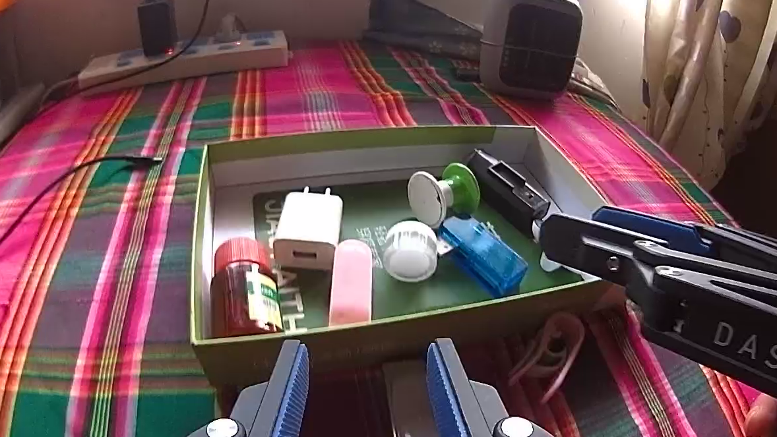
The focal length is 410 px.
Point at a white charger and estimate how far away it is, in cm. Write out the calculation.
Position in the image: (308, 225)
Edges: (278, 226), (340, 230)
Span in pixels = sqrt((340 - 278)^2 + (230 - 226)^2) = 62 px
Actual span ≈ 3.2 cm
Depth = focal length * actual span / span in pixels = 410 * 3.2 / 62 = 21.2 cm
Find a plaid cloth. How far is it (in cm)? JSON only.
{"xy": [59, 352], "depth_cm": 16.0}
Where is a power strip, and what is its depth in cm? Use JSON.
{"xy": [264, 49], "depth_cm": 40.8}
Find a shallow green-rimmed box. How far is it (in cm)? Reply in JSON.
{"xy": [246, 180], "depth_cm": 25.6}
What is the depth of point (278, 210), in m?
0.24
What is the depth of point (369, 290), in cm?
17.8
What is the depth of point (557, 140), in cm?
35.5
